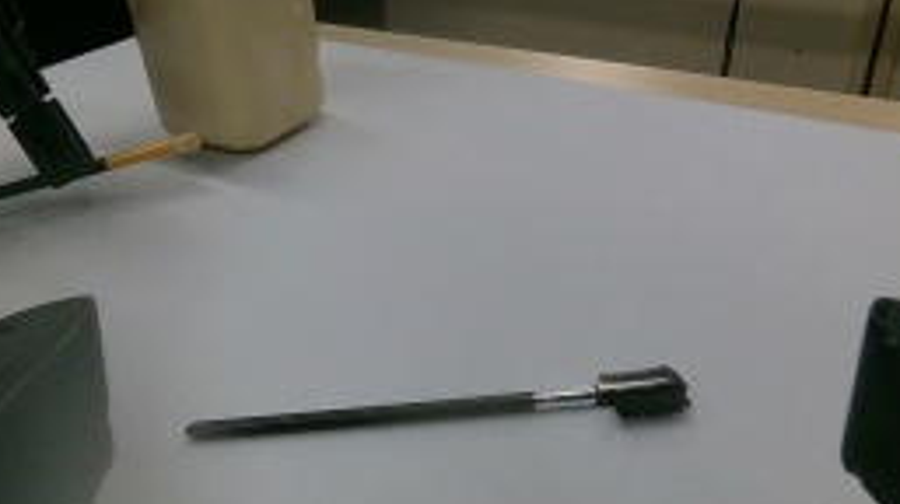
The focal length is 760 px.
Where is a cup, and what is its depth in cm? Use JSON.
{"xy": [222, 26], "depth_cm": 39.8}
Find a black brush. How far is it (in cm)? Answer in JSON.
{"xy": [435, 411], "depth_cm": 24.9}
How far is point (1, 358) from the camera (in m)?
0.07
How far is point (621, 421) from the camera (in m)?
0.24
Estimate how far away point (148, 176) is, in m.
0.43
